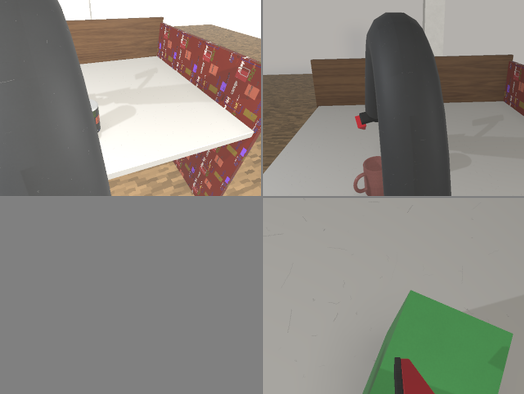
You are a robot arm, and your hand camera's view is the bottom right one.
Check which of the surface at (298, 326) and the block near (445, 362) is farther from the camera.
The surface at (298, 326)
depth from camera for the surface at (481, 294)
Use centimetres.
30 centimetres
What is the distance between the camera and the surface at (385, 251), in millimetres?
301 millimetres
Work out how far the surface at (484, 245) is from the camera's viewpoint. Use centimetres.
32 centimetres
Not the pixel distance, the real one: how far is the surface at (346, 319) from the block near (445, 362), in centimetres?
9 centimetres
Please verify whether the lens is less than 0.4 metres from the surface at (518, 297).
Yes
